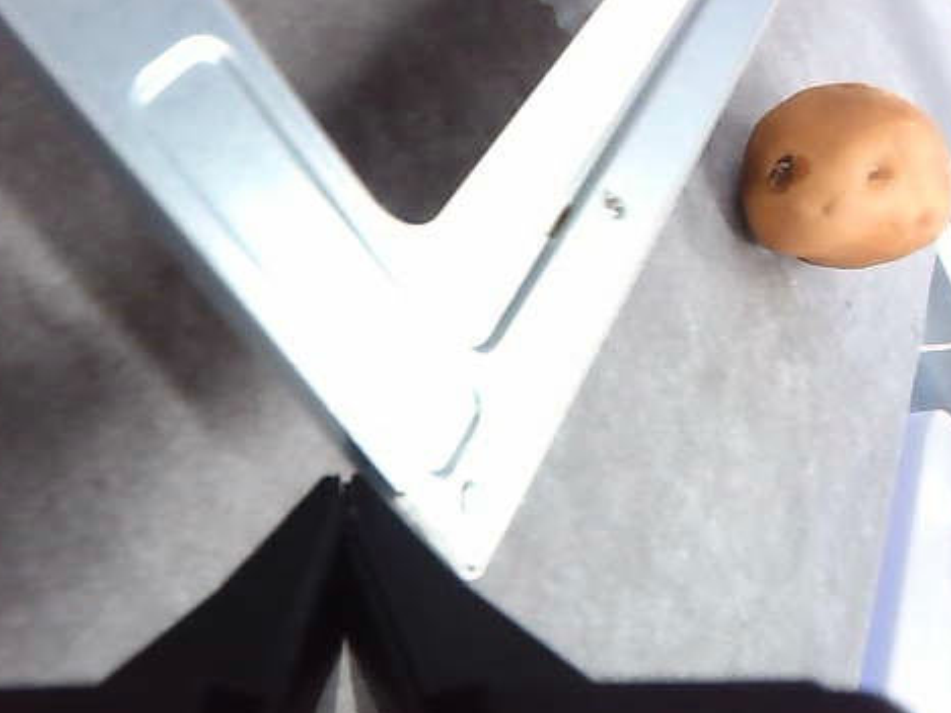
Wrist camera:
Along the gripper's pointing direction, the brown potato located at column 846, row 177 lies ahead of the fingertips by 19.0 centimeters.
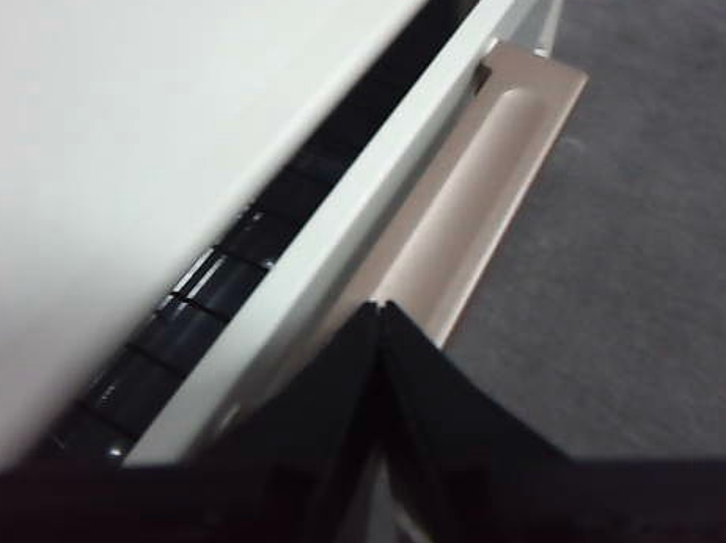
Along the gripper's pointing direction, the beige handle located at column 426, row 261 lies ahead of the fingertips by 2.5 centimeters.
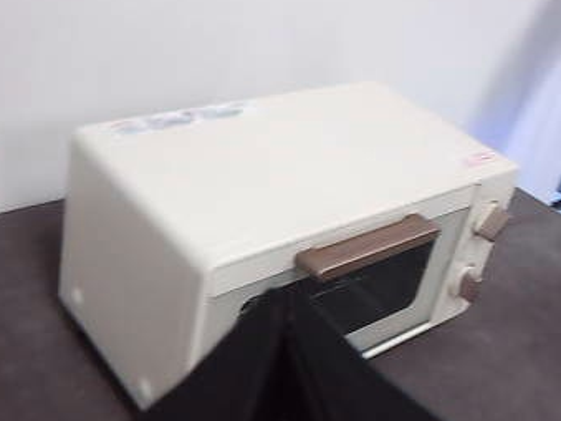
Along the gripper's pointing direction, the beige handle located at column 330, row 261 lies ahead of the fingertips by 37.7 centimeters.
